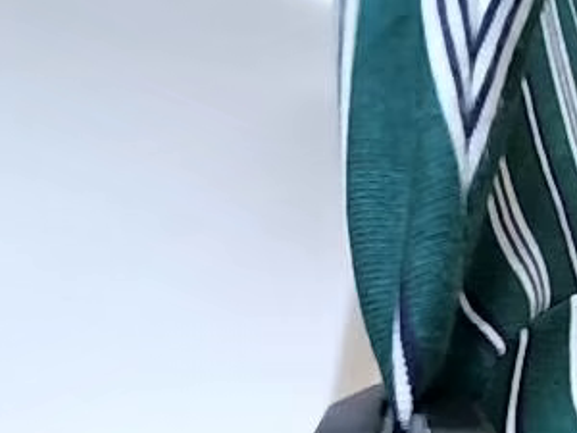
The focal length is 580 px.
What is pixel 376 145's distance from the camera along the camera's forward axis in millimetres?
96

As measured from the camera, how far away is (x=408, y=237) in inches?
3.43

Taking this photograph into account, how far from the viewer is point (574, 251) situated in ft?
0.47

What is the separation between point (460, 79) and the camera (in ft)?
0.30

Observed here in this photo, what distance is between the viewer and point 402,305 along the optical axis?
83 mm

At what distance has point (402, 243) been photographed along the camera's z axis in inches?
3.43

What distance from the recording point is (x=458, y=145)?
89mm

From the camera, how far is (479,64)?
0.09m

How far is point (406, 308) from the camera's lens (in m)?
0.08
